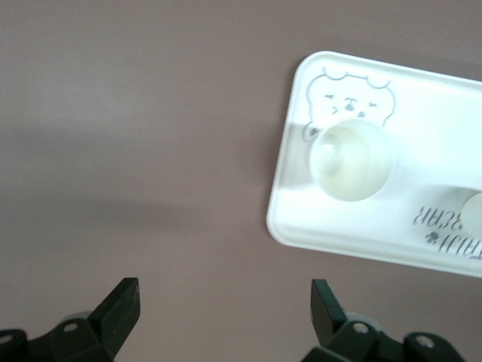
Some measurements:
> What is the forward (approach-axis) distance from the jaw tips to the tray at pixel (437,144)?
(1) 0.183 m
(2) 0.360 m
(1) 0.183 m
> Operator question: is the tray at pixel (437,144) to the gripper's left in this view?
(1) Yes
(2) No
(2) No
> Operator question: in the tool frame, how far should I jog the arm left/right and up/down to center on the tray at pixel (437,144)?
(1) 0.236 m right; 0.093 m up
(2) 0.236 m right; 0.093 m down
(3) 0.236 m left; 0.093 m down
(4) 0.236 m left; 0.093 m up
(1) 0.236 m right; 0.093 m up
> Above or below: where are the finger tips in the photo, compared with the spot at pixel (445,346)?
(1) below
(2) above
(2) above
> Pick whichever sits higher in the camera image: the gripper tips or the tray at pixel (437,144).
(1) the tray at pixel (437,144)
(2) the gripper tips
(1) the tray at pixel (437,144)
